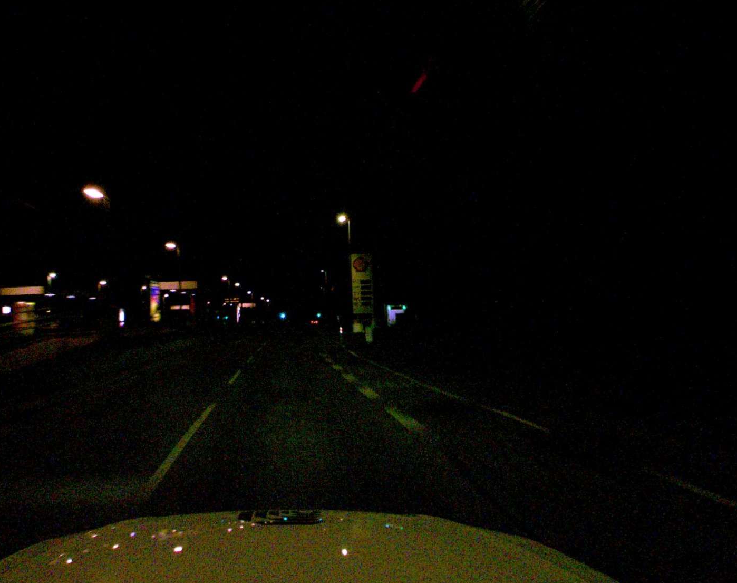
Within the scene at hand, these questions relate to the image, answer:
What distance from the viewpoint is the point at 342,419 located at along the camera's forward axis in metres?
7.41

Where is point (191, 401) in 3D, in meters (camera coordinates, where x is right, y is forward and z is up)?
(-3.21, 8.84, -1.98)

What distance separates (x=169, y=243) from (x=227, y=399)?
53.5ft

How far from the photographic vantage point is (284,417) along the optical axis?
751cm

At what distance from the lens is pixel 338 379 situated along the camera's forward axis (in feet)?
41.2

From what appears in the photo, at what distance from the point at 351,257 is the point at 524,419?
32427 millimetres

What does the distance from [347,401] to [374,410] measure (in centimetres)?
103

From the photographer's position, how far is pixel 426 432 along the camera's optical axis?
6.66m

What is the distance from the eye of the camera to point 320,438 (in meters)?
6.24

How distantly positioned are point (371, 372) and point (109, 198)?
887 centimetres

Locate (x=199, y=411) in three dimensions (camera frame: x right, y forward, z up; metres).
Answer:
(-2.77, 7.99, -1.94)

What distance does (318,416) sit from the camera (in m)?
7.68

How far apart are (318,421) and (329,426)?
1.03ft

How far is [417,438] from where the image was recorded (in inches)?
247

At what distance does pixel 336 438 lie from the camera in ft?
20.6

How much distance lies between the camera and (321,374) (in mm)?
13825

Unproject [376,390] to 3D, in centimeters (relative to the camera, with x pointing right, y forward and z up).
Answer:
(13, 1059, -199)
